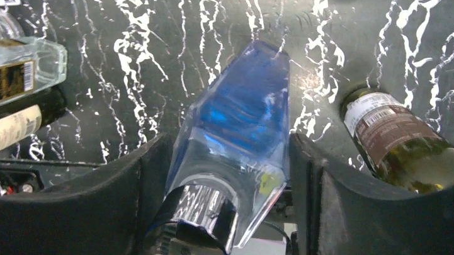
> Measure the gap from the fingertips to the blue bottle. [millimeters] Just the number.
27
> Estimate how far from the lens the silver cap is. [millimeters] Just the number.
90
> Must the jaws be moved left so they line up with the silver cap? (Y/N)
Y
